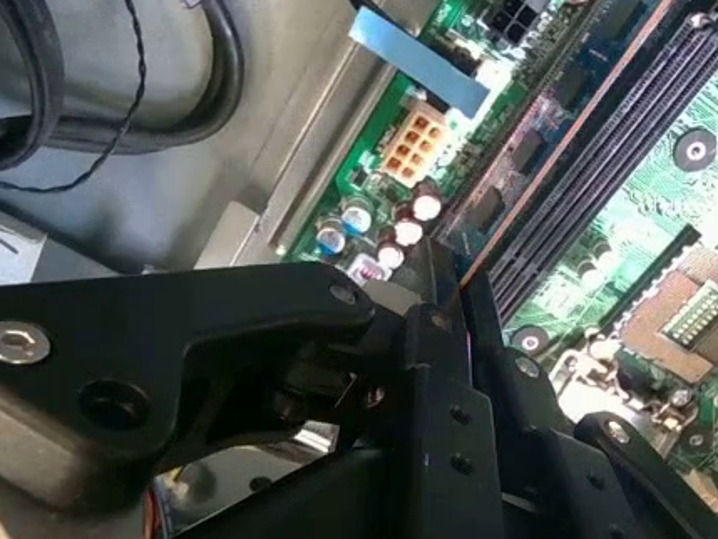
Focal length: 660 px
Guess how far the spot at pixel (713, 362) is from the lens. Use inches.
8.0 in.

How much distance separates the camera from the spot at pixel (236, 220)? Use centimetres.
20.2 cm.

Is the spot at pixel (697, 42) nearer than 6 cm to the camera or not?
No.

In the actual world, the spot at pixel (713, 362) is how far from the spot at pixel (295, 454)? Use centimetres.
14.8 cm.

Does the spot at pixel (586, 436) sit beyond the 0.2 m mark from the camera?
No.

